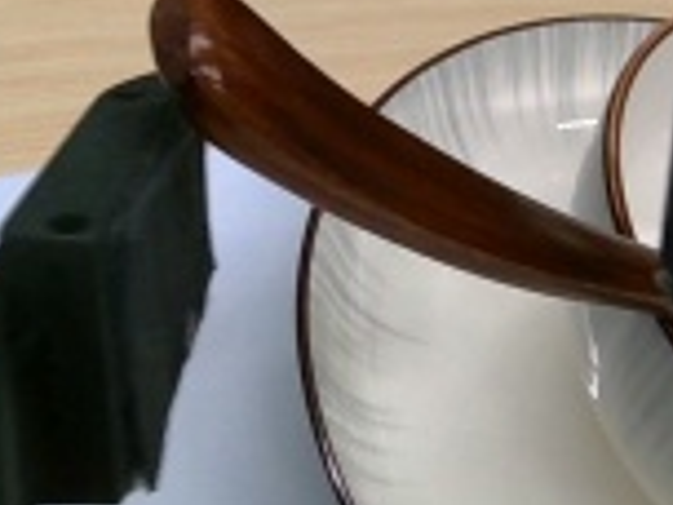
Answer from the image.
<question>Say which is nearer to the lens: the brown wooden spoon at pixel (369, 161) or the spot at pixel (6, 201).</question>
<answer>the brown wooden spoon at pixel (369, 161)</answer>
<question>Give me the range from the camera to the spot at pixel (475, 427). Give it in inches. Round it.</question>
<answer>7 inches</answer>
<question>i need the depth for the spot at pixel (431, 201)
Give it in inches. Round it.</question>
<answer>4 inches</answer>
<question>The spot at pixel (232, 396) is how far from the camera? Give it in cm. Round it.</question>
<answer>19 centimeters</answer>
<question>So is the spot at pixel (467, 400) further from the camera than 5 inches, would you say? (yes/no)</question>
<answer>yes</answer>
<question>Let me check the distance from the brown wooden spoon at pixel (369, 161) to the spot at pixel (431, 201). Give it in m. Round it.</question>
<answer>0.01 meters</answer>
